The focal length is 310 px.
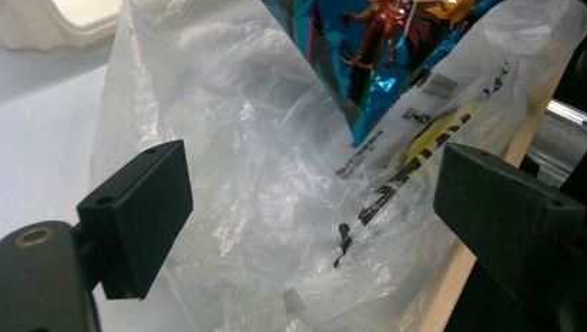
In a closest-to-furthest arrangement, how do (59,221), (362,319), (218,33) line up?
(59,221)
(362,319)
(218,33)

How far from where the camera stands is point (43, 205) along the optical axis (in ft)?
0.500

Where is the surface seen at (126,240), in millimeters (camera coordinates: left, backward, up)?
(37, -68, -16)

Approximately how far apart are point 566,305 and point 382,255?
9.8 centimetres

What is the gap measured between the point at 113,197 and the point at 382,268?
0.127 metres

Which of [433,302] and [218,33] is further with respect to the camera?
[218,33]

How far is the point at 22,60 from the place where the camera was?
8.36 inches

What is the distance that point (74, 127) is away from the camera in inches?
7.25

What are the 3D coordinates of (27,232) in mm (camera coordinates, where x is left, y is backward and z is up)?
(56, -65, -14)

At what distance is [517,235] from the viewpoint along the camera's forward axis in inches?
2.79

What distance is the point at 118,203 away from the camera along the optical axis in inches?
2.63

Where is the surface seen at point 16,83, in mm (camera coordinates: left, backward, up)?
(181, -199, 54)

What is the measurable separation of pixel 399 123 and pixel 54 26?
246 mm

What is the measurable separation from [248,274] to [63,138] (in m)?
0.136

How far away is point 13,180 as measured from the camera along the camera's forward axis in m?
0.158

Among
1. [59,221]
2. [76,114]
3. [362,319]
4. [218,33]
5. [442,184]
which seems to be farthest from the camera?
[218,33]

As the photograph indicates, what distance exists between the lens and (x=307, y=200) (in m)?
0.172

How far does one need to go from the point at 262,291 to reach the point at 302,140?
9.6cm

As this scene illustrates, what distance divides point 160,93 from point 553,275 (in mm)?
212

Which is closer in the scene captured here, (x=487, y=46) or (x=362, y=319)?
(x=362, y=319)

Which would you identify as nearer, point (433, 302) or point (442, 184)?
point (442, 184)

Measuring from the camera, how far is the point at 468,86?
258mm

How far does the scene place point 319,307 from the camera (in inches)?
5.42
